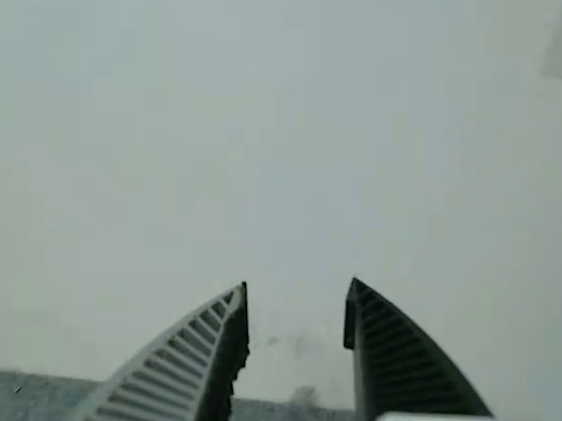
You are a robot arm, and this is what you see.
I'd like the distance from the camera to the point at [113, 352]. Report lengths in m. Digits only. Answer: 0.449
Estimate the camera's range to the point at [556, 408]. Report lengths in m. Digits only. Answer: 0.465
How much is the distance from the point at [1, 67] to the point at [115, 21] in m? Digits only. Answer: 0.098
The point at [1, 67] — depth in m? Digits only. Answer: 0.371
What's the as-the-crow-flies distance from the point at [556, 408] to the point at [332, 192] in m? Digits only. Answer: 0.324
